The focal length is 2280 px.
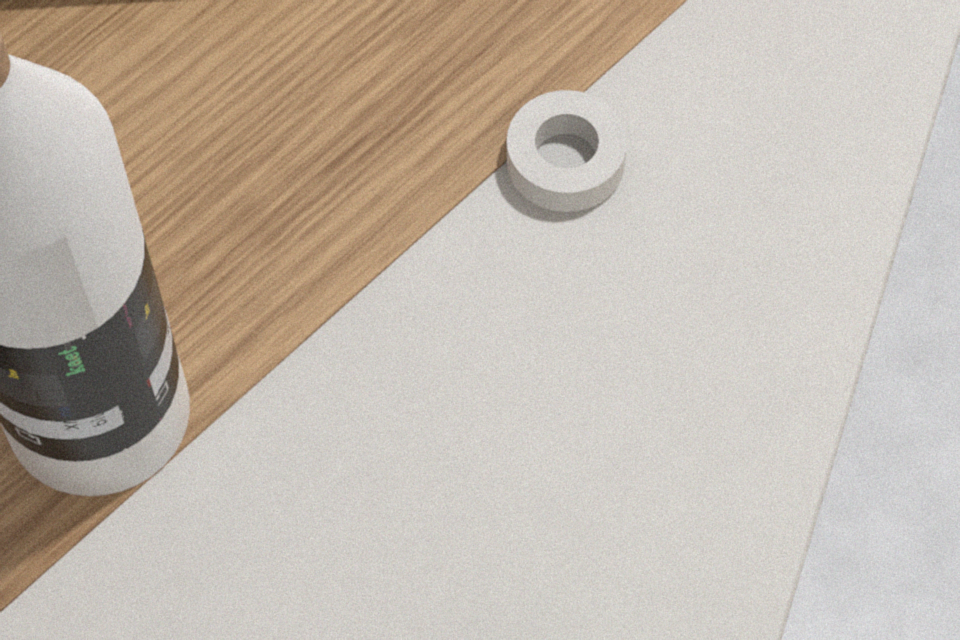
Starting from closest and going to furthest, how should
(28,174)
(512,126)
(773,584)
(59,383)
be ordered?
(28,174), (59,383), (773,584), (512,126)

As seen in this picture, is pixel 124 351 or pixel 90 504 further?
pixel 90 504

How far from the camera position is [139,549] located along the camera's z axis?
106.5cm

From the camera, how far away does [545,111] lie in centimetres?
114.8

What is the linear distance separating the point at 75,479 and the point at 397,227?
206 mm

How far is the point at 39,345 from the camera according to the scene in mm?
935

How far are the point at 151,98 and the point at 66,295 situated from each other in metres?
0.289

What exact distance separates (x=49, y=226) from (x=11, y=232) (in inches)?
0.57

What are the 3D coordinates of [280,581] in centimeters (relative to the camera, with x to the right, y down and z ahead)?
(-9.2, 12.1, 105.7)

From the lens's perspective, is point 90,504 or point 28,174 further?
point 90,504

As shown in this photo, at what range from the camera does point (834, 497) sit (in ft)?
6.333

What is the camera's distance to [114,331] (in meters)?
0.954

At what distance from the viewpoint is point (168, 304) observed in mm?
1121

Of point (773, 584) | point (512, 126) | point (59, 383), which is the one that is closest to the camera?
point (59, 383)

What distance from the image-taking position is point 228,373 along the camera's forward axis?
110.3 cm

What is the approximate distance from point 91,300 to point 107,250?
0.087ft

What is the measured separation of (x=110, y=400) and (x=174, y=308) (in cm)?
13.1

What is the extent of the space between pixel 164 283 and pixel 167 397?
0.100 m

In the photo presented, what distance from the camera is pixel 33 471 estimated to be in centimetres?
107.1

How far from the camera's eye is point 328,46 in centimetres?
119.0

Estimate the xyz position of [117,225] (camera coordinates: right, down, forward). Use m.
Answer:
(-0.144, -0.038, 0.906)

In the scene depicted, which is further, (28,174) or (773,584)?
(773,584)

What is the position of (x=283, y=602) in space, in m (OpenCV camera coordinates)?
(-0.091, 0.130, 1.052)
